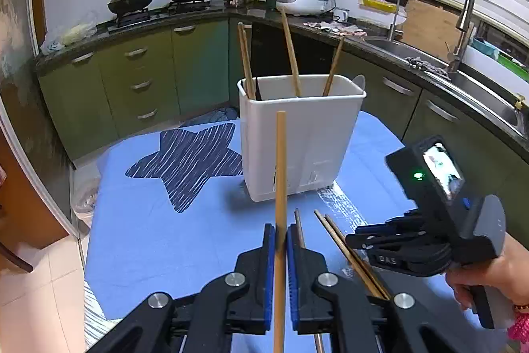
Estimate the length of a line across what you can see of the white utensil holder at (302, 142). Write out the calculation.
Physical size: about 16.3 cm
Edge pixels: (300, 74), (308, 191)
Size in the image = sqrt((308 - 300)^2 + (191 - 74)^2) = 117 px
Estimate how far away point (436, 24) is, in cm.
89.6
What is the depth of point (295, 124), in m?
0.26
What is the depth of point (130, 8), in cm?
105.6
